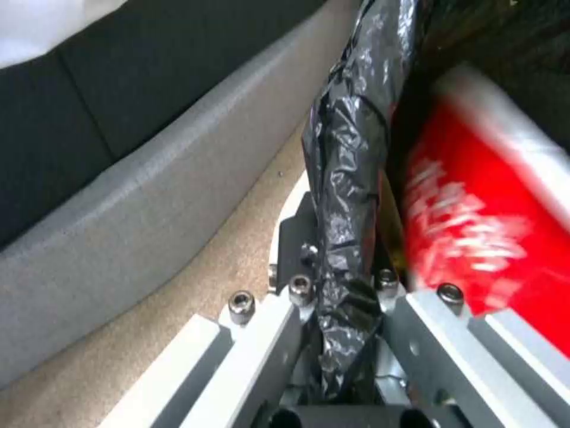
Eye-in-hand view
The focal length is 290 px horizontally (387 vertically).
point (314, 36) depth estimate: 59.4 centimeters
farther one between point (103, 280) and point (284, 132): point (284, 132)
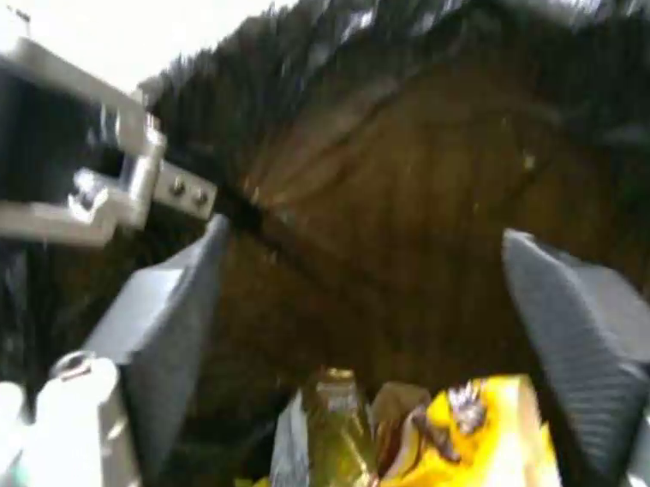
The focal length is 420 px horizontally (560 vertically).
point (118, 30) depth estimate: 46.8 centimeters
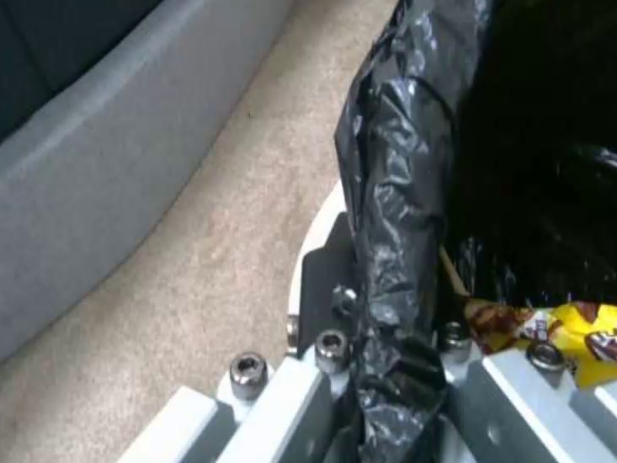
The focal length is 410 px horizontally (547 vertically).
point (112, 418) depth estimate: 43.0 centimeters
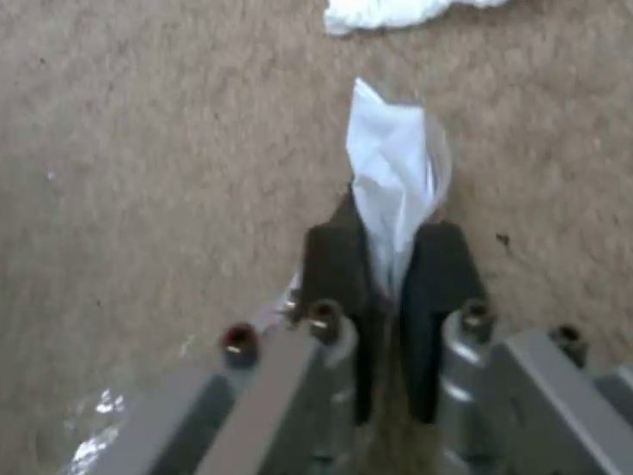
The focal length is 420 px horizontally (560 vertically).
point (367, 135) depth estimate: 12.5 centimeters
